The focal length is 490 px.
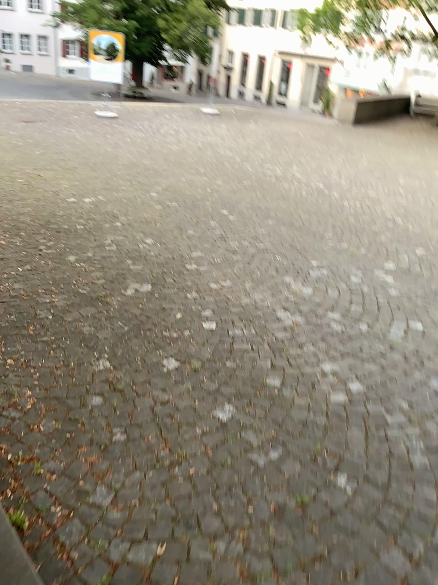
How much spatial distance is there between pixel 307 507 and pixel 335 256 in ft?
10.6

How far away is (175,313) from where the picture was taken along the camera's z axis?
3.50 metres

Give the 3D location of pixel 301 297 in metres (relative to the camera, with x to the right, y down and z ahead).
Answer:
(0.65, 0.05, 3.89)

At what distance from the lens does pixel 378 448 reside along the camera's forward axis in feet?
7.68

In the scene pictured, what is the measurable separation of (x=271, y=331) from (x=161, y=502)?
5.19 feet

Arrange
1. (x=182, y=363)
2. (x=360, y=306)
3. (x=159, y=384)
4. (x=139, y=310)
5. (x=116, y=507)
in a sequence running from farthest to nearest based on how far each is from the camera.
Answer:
(x=360, y=306), (x=139, y=310), (x=182, y=363), (x=159, y=384), (x=116, y=507)

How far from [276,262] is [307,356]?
1.65 m

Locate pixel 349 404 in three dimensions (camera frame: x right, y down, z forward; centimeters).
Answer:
(70, 62, 264)

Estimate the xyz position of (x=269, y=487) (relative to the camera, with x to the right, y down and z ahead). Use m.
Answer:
(0.21, 0.85, 2.10)

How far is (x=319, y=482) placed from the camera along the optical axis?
2137 millimetres

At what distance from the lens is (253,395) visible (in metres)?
2.68

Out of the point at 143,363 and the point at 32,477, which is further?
the point at 143,363

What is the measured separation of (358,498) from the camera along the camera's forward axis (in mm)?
2066

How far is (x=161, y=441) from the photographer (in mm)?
2324

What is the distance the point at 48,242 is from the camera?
4.64 metres

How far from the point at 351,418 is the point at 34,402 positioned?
1650 millimetres

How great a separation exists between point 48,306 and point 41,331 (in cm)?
36

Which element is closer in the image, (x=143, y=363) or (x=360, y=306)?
(x=143, y=363)

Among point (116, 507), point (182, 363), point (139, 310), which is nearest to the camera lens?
point (116, 507)

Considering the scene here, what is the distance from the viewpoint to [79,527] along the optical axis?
186cm

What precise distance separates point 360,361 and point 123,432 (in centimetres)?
154

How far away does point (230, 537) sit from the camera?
6.12 feet
